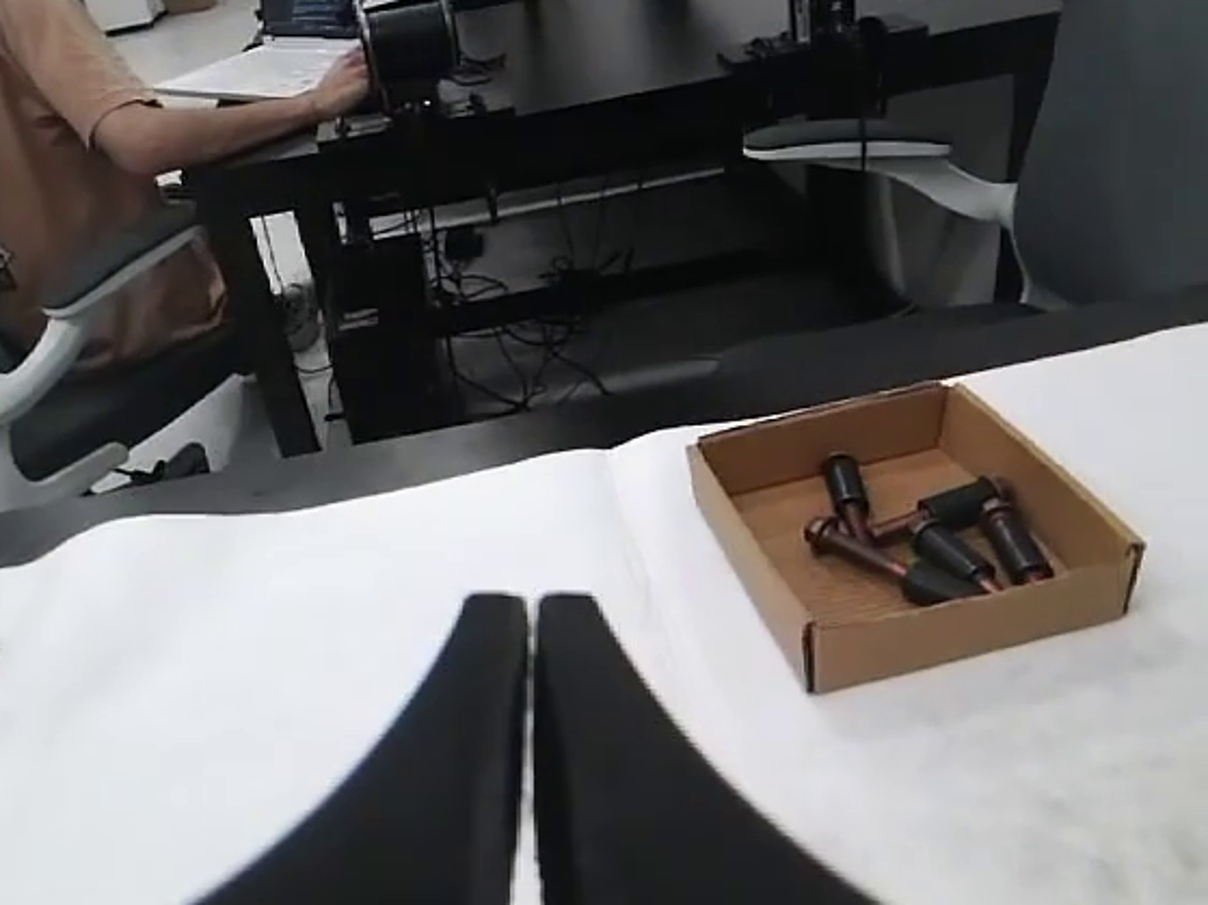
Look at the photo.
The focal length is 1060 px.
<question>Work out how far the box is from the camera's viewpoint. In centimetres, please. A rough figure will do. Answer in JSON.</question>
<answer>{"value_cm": 45}</answer>
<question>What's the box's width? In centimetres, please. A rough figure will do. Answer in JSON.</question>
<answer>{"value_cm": 16}</answer>
